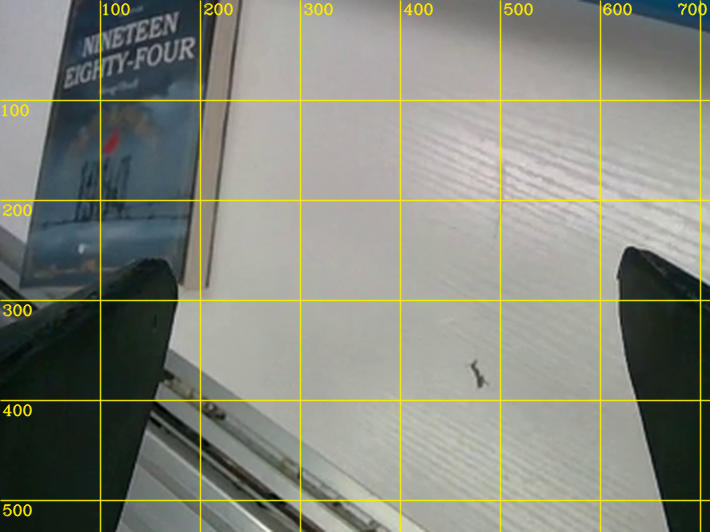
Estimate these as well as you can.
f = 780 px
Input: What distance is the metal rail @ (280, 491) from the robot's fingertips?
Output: The fingertips are 27.4 centimetres from the metal rail @ (280, 491).
